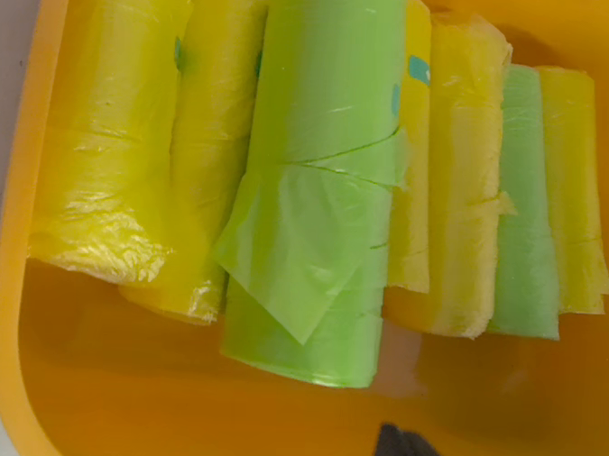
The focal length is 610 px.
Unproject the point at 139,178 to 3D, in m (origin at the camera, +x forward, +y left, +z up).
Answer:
(0.192, 0.054, 0.015)

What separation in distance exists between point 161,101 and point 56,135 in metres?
0.040

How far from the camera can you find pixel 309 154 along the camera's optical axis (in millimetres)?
199

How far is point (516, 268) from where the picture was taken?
0.333 metres

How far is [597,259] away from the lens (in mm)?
370

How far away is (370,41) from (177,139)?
0.075 meters

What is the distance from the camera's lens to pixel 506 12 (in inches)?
14.74

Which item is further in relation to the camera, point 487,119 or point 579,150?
point 579,150

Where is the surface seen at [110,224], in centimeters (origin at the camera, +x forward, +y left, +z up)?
(18.4, 6.1, 0.1)

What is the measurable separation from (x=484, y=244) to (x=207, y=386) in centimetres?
14.3

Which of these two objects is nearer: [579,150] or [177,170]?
[177,170]

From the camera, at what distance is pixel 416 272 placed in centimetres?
28.6

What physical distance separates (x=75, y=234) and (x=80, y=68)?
5.0 centimetres

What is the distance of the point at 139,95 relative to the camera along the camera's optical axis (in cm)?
19.2

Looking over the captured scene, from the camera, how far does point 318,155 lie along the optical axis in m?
0.198

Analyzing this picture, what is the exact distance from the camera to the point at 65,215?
0.177 metres

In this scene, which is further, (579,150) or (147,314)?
(579,150)

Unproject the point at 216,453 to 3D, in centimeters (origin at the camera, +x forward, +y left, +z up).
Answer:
(21.9, 3.2, -7.1)

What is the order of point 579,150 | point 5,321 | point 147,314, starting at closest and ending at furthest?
point 5,321 → point 147,314 → point 579,150

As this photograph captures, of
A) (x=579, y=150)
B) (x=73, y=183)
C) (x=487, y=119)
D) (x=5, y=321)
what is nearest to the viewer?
(x=5, y=321)

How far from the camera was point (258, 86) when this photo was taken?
8.61 inches

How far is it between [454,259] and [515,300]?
0.156ft

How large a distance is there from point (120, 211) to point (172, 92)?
4.8cm
